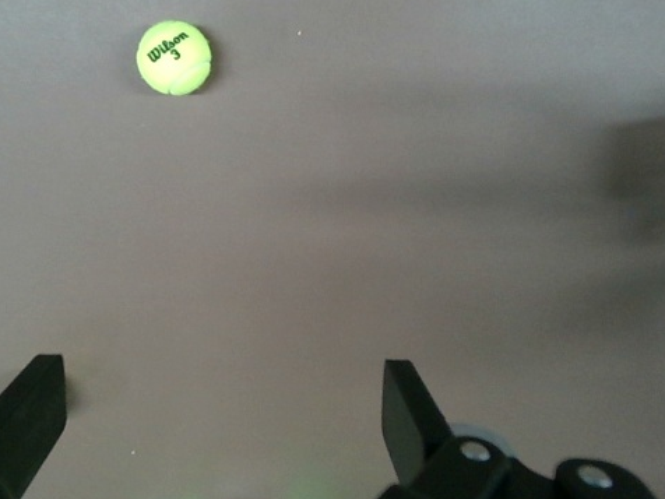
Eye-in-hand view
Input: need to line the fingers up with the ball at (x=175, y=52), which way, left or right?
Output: left
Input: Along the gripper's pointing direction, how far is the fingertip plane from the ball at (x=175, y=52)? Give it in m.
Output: 0.330
